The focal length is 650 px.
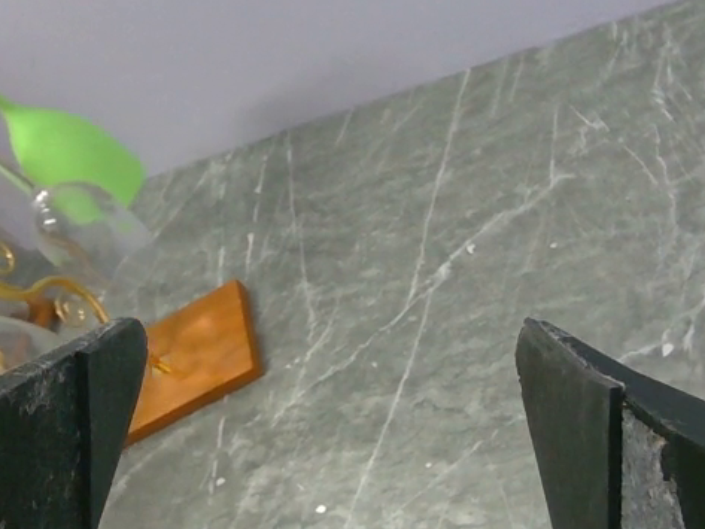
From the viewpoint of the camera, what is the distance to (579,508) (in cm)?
10.9

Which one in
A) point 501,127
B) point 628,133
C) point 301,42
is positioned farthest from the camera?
point 301,42

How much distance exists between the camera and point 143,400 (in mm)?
664

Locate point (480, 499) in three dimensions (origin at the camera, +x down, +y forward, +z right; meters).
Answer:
(0.175, 0.482, 0.095)

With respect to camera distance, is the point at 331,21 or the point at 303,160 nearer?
the point at 331,21

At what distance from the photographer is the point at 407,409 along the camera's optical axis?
54.9 centimetres

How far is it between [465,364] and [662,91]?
1.059 ft

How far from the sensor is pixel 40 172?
502 millimetres

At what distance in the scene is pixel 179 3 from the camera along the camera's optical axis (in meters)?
0.70

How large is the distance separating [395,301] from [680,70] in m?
0.35

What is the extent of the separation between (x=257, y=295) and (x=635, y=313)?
1.240 ft

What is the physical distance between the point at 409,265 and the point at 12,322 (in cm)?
34.4

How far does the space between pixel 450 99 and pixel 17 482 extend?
691mm

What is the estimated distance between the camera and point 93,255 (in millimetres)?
474

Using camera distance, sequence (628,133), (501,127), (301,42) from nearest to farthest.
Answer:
(628,133) → (501,127) → (301,42)

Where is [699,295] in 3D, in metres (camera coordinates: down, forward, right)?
(0.024, 0.489, 0.264)

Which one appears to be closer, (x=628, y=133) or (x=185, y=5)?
(x=628, y=133)

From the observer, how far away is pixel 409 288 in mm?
616

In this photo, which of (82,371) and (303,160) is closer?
(82,371)

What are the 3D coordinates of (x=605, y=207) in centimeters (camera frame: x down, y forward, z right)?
(-5.0, 56.6, 22.3)

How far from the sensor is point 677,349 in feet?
1.56

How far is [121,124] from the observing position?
0.86 m

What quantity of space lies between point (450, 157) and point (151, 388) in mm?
393
